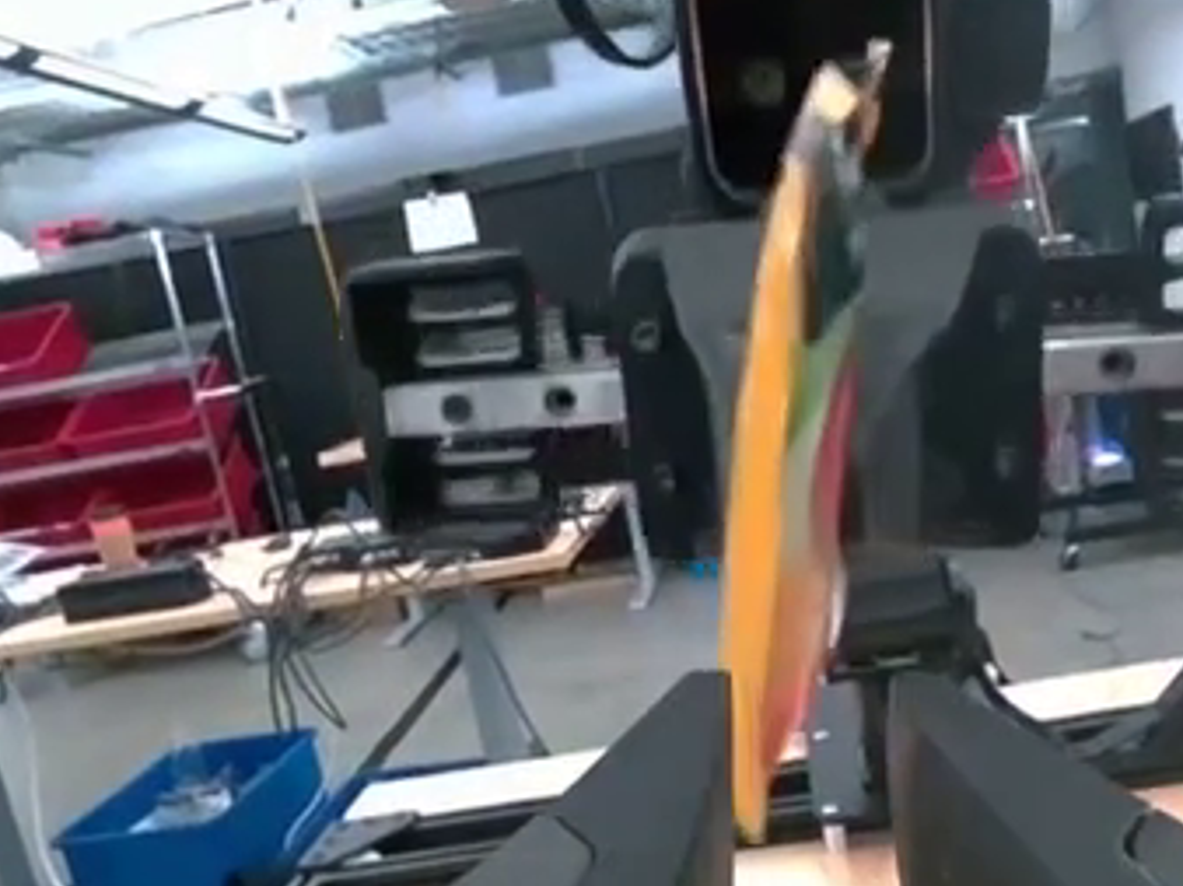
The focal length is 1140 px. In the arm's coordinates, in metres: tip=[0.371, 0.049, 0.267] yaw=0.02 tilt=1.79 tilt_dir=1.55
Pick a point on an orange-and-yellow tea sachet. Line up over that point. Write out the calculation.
Orange-and-yellow tea sachet: at (792, 411)
Spot straight below the gripper: (817, 729)
Gap right in the image ≈ 0.003 m
Gap up in the image ≈ 0.005 m
Image right, in the arm's axes = (cos(yaw), sin(yaw)) = (cos(0.02), sin(0.02)) = (1.000, 0.020)
Image up, in the arm's axes = (-sin(yaw), cos(yaw)) = (-0.020, 1.000)
Move = gap right · image right + gap up · image up = 0.003 · (1.000, 0.020) + 0.005 · (-0.020, 1.000) = (0.003, 0.005) m
Target = tip + move = (0.371, 0.049) + (0.003, 0.005) = (0.374, 0.054) m
Length of the move = √(0.003² + 0.005²) = 0.006 m
Lined up already (within 0.02 m)? 0.006 < 0.02, so yes
